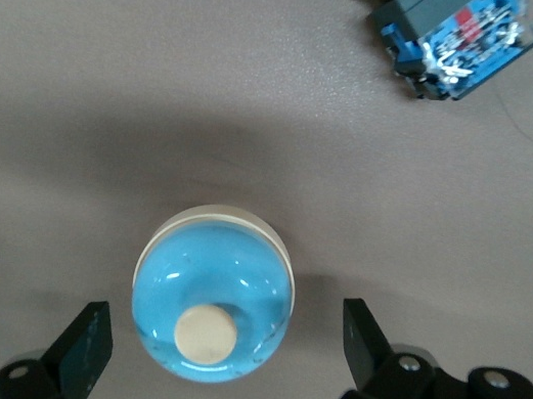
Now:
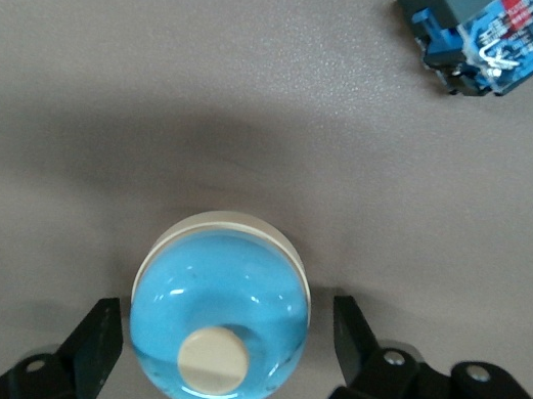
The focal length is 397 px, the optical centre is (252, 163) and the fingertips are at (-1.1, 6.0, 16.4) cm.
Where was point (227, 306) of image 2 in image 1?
[218, 287]
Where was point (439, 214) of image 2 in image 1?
[411, 206]
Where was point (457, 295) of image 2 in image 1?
[429, 280]
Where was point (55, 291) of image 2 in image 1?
[63, 278]
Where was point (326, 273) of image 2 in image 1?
[310, 261]
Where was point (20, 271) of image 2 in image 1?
[31, 261]
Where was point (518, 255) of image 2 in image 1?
[483, 243]
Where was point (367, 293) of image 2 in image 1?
[348, 279]
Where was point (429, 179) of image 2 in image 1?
[401, 175]
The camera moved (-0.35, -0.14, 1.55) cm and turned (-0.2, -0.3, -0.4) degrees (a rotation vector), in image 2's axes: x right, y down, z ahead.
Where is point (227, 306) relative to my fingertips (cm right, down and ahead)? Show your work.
Same point in image 1: (218, 287)
Lens distortion: small
Corrected for the turn = (218, 287) rotated by (0.2, 0.3, 0.4) degrees = (219, 285)
Disparity in y = 285 − 306 = -21 px
Pixels from centre = 285 − 163 = 122 px
Depth = (focal length × move down − pixels from centre × move ahead) / disparity = (397 × (-0.14) − 122 × 1.55) / (-21) = (-55.58 − 189.1) / (-21) = -244.68 / (-21) = 11.7 cm
Right of the camera = (x − centre x) × depth / focal length = (227 − 252) × 11.7 / 397 = -0.7 cm
Down from the camera = (y − centre y) × depth / focal length = (306 − 163) × 11.7 / 397 = 4.2 cm
From the fingertips = (right, down, depth) − fingertips = (-0.7, 4.2, 11.7) − (-1.1, 6.0, 16.4) = (0.4, -1.8, -4.7) cm
Is that point where the fingertips would close? no
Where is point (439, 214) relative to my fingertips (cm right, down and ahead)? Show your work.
Same point in image 1: (411, 206)
Lens distortion: small
Corrected for the turn = (411, 206) rotated by (0.2, 0.3, 0.4) degrees = (413, 206)
Disparity in x = 413 − 439 = -26 px
Pixels from centre = 413 − 252 = 161 px
Depth = (focal length × move right − pixels from centre × move ahead) / disparity = (397 × (-0.35) − 161 × 1.55) / (-26) = (-138.95 − 249.55) / (-26) = -388.5 / (-26) = 14.9 cm
Right of the camera = (x − centre x) × depth / focal length = (439 − 252) × 14.9 / 397 = 7.0 cm
Down from the camera = (y − centre y) × depth / focal length = (214 − 163) × 14.9 / 397 = 1.9 cm
From the fingertips = (right, down, depth) − fingertips = (7.0, 1.9, 14.9) − (-1.1, 6.0, 16.4) = (8.1, -4.1, -1.5) cm
Is that point where the fingertips would close? no
